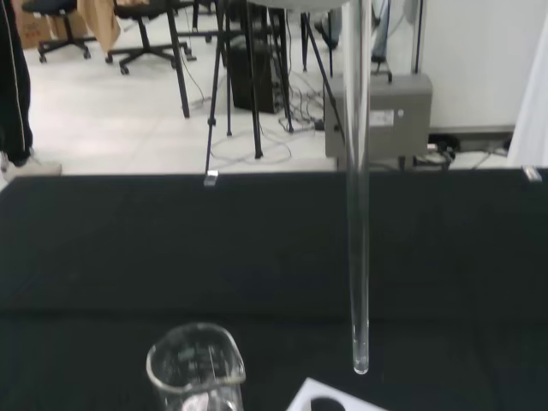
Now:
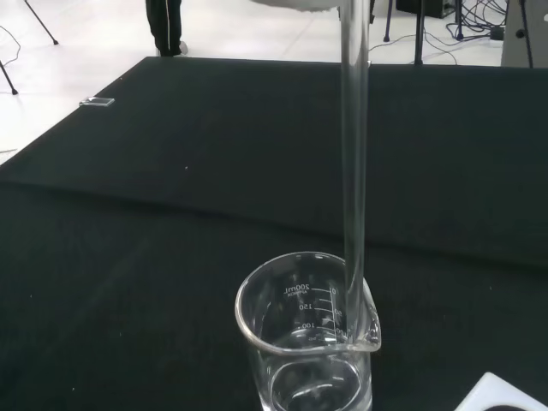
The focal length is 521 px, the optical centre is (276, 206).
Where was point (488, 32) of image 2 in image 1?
[313, 124]
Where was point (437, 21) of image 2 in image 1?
[270, 117]
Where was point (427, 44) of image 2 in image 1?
[264, 137]
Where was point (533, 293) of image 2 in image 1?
[344, 333]
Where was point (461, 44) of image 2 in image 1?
[293, 136]
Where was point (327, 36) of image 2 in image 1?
[176, 134]
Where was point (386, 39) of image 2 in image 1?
[229, 134]
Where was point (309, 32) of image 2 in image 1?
[158, 131]
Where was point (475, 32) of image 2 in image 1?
[303, 124]
